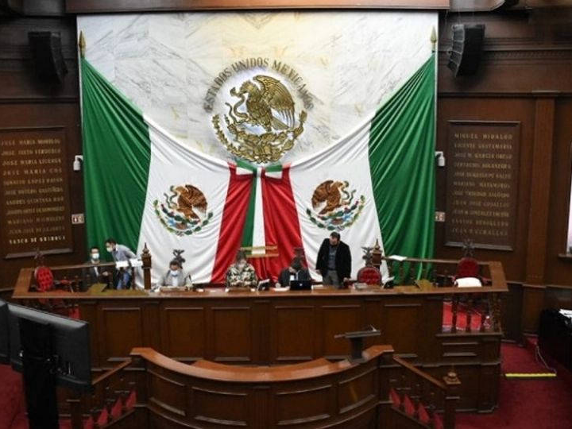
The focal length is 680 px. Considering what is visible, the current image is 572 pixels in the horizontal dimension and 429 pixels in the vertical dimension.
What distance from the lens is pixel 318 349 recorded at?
805cm

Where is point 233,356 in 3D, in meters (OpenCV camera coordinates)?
(-0.63, 1.69, 8.03)

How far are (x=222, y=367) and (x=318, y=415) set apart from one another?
42.8 inches

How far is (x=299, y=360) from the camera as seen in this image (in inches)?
317

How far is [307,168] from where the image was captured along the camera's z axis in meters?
10.3

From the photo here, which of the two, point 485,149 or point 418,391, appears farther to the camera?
point 485,149

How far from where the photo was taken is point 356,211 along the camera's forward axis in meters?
10.3

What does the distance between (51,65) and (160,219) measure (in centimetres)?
270

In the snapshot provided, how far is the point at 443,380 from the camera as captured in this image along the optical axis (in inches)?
280

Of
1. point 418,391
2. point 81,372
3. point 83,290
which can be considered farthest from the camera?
point 83,290

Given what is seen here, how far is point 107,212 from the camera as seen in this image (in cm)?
1008

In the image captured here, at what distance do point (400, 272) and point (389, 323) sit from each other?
2.04 metres

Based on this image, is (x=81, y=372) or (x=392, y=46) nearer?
(x=81, y=372)

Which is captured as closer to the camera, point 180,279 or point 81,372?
point 81,372

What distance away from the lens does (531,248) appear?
994cm

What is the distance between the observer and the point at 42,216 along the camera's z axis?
33.2ft

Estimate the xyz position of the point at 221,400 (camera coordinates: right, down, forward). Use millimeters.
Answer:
(-607, 1746, 6316)

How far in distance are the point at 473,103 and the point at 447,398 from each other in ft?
16.4

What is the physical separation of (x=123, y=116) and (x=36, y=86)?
134 cm

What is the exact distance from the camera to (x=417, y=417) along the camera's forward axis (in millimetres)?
6876

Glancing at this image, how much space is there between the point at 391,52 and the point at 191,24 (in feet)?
9.72

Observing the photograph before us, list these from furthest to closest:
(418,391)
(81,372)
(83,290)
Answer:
(83,290), (418,391), (81,372)

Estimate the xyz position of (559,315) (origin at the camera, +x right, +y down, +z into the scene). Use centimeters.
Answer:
(353, 131, 885)
